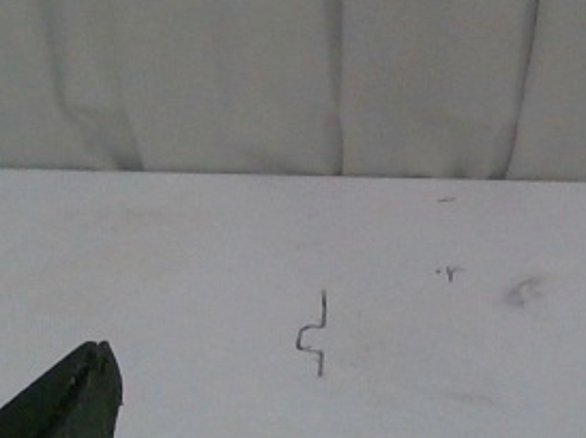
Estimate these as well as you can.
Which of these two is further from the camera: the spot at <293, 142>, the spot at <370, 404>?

The spot at <293, 142>.

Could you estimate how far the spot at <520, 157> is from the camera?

Around 57.7 centimetres.

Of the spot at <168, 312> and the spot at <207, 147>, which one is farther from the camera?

The spot at <207, 147>.

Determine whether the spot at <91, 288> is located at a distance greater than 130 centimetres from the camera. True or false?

False.

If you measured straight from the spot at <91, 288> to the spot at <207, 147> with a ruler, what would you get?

Around 13.2 centimetres.

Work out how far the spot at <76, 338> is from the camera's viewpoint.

Around 48.4 centimetres.

